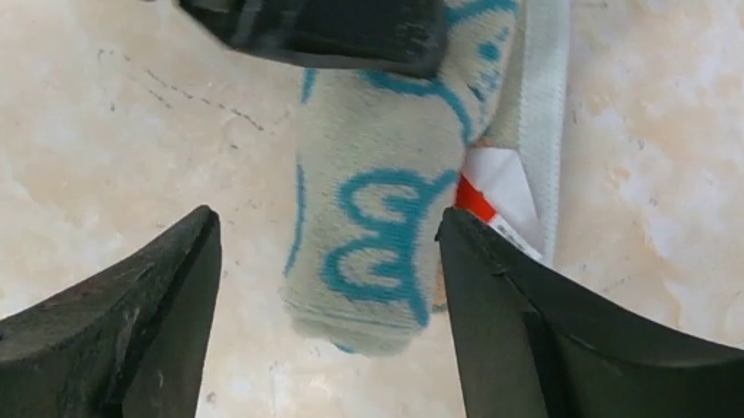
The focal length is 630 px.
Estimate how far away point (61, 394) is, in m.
0.063
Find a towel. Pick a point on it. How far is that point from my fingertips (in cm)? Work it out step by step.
Where the fingertips would meet: pixel (334, 218), depth ≈ 14.9 cm
Towel: pixel (390, 126), depth ≈ 18.2 cm
Forward = object depth − fingertip depth = 18.2 − 14.9 = 3.3 cm
Right of the fingertips ≈ 1.5 cm
Down from the fingertips ≈ -2.2 cm
Straight-line distance = √(forward² + right² + down²) = √(3.3² + 1.5² + (-2.2)²) = 4.2 cm
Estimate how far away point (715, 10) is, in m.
0.227
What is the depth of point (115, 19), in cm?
23.4
